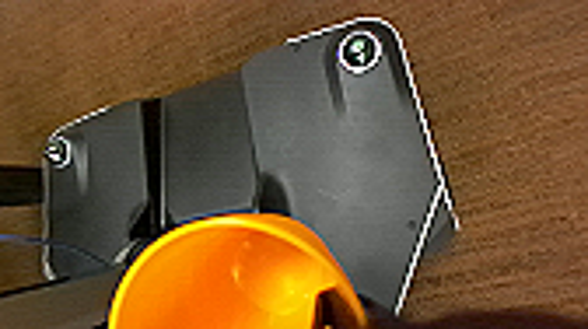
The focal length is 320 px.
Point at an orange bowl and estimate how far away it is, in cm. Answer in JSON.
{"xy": [236, 274], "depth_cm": 17.0}
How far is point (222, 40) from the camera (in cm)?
72.7
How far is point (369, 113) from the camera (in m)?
0.413
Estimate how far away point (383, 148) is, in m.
0.402
